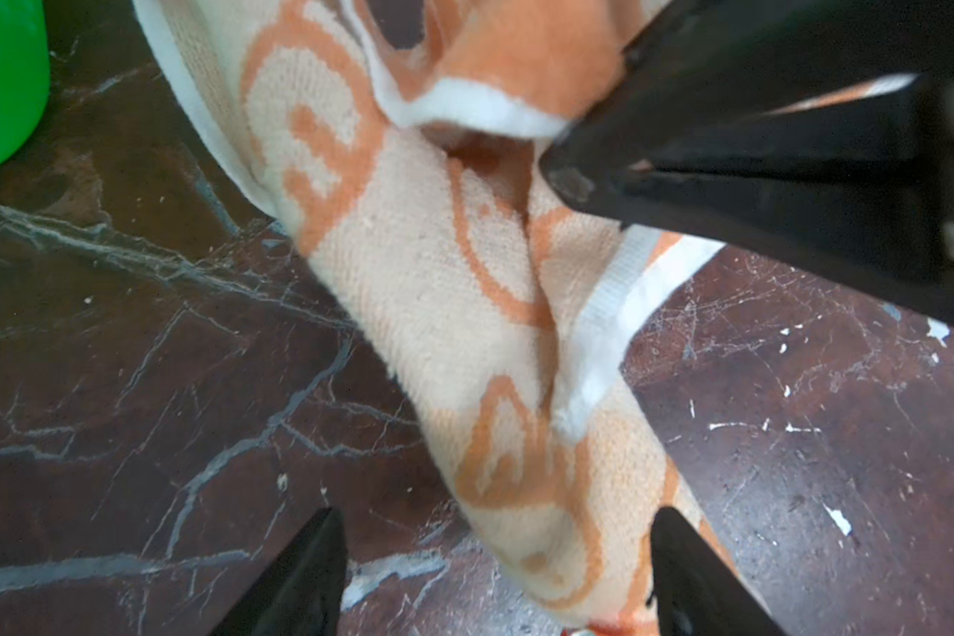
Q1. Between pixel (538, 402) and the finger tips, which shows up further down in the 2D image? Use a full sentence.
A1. In the 2D image, the finger tips appear further down.

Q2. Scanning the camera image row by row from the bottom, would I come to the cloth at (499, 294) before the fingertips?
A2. No.

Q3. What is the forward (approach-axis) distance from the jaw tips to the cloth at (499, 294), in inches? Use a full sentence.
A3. The along-axis distance from the fingertips to the cloth works out to 1.2 inches.

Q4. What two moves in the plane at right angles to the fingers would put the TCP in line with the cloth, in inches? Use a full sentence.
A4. Relative to where the gripper currently aims, the cloth lies 0.0 inches right and 1.4 inches up.

